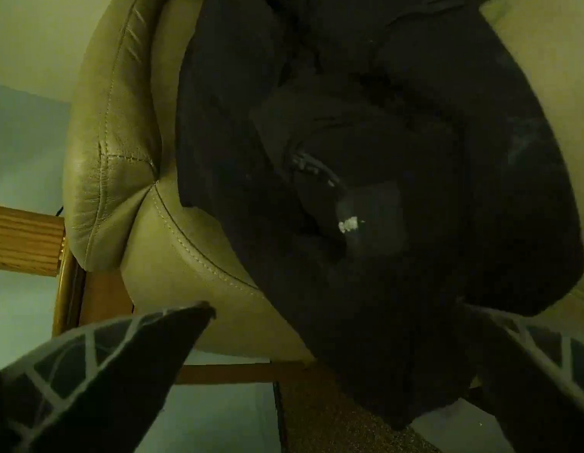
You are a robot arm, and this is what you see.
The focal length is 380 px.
Operator: I'd like to know which is nearer the camera: point 80,137 or point 13,11.
[A] point 80,137 [B] point 13,11
Robot: [A] point 80,137
Operator: how far away is point 579,357 from the camera in this shot
[A] 14.7 centimetres [B] 70.7 centimetres [C] 6.7 centimetres [D] 32.3 centimetres
Robot: [C] 6.7 centimetres
Operator: depth check: point 42,5 vs point 20,118, which is farther
[A] point 20,118 [B] point 42,5
Robot: [A] point 20,118
Operator: Please report the distance between the lens and point 14,22.
[A] 106.7 centimetres [B] 71.1 centimetres
Robot: [A] 106.7 centimetres
Operator: Where along the depth axis is point 567,377, counting from the camera?
[A] 4.1 centimetres [B] 6.4 centimetres [C] 2.7 centimetres [D] 1.7 centimetres
Robot: [B] 6.4 centimetres
